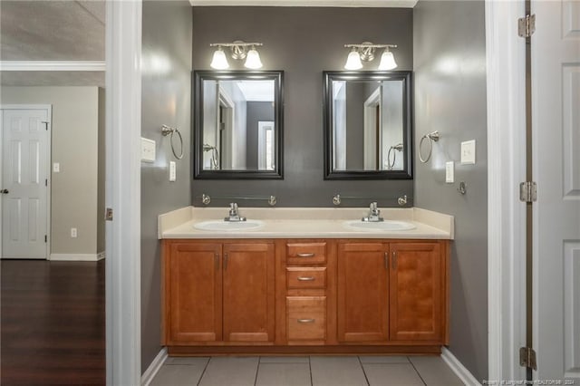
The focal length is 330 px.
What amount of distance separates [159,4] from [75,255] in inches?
147

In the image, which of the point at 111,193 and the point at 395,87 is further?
the point at 395,87

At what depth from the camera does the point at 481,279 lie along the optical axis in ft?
5.40

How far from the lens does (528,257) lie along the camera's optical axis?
1496 mm

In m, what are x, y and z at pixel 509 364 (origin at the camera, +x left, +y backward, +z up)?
(-1.03, -1.53, -0.80)

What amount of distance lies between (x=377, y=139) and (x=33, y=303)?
3246 mm

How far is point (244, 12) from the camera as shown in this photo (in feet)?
8.32

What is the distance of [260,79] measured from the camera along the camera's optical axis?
2545 mm

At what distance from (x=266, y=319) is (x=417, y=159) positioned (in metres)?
1.59

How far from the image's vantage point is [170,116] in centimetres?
212

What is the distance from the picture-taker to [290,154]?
8.41 feet

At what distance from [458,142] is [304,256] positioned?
111 cm

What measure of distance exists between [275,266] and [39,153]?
411cm

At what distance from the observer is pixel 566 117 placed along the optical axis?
146cm

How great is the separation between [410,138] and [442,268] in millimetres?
1046

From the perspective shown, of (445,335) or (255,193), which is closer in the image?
(445,335)

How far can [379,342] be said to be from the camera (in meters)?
2.00

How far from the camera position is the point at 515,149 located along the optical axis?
149 centimetres

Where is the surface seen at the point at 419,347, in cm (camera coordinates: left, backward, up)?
(-81, -205, -97)

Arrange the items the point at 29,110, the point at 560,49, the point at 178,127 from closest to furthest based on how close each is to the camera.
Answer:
the point at 560,49, the point at 178,127, the point at 29,110

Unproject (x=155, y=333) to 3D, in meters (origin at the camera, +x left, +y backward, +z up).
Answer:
(0.78, -1.88, -0.81)

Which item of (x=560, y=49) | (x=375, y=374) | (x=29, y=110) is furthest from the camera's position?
(x=29, y=110)

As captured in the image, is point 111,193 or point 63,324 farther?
point 63,324
